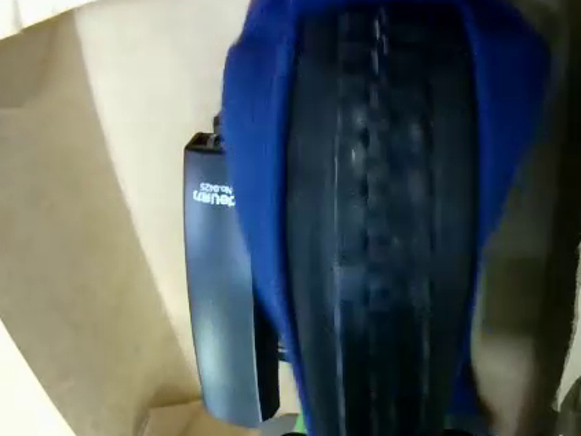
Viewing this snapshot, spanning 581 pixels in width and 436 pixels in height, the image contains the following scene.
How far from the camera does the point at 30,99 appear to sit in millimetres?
165

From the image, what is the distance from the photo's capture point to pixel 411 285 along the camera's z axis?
0.219 feet

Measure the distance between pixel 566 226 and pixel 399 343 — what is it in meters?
0.108

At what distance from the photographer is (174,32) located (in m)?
0.170

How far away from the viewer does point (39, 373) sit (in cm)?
17.2

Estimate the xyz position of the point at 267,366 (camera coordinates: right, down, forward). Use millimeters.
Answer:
(-9, 56, 184)

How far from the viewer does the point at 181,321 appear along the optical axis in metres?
0.243

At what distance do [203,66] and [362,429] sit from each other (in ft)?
0.457

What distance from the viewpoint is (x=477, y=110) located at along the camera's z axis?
0.065 m

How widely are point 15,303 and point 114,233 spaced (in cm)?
5.7

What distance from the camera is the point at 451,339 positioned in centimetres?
7.0

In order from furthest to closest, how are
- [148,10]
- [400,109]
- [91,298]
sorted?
[91,298], [148,10], [400,109]

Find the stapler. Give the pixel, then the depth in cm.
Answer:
(225, 296), 17.0 cm

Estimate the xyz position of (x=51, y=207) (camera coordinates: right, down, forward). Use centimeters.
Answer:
(-9.3, -0.5, 17.9)

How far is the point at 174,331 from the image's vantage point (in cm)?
24.7

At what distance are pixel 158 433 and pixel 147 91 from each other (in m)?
0.162

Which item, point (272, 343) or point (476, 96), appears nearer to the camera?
point (476, 96)

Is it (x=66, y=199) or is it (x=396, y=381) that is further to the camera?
(x=66, y=199)
